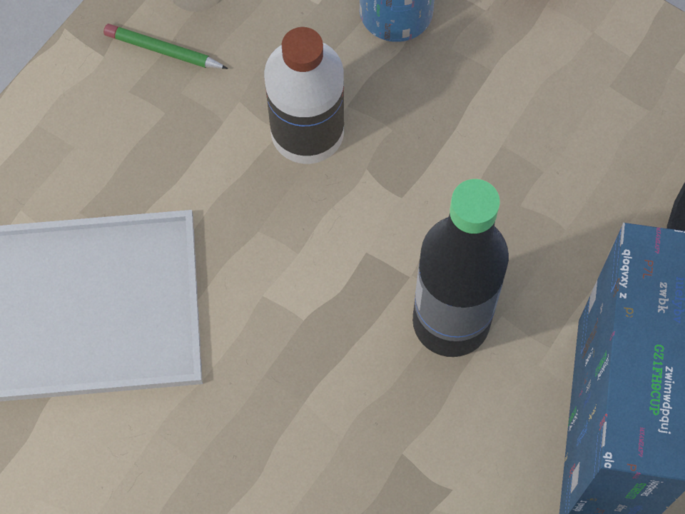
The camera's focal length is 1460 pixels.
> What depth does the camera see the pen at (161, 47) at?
120.0 cm
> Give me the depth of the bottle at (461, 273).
96.8 cm
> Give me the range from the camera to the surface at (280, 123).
111.9 cm
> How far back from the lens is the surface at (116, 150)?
117.8 cm
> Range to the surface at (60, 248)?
114.5 cm
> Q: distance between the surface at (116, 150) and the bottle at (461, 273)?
34.8 cm
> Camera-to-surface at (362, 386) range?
110.6 cm
